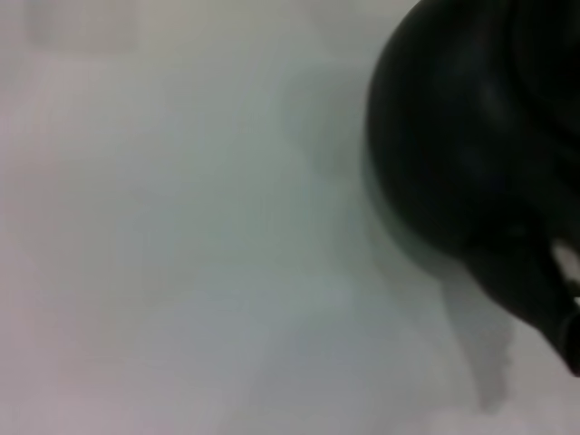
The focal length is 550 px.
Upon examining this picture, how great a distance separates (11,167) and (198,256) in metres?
0.077

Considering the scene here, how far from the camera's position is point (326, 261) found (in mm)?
232

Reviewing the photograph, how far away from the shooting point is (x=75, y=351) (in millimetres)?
195

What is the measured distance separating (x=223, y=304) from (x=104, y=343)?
0.045m

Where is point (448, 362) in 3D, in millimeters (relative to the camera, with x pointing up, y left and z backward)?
(-61, -64, -234)

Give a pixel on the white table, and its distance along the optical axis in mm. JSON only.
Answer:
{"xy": [181, 254], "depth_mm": 215}

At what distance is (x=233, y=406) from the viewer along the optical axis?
20.4cm

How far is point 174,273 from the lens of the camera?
0.212 m

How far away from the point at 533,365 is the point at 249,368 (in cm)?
12.7

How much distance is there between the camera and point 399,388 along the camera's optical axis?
0.735 ft

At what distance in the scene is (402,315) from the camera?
0.769ft

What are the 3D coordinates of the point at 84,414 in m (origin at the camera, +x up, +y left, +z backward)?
(-0.067, 0.072, -0.190)

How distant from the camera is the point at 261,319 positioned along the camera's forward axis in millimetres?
217

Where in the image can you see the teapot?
(471, 146)

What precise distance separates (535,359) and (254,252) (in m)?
0.134

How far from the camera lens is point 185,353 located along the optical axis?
205 mm
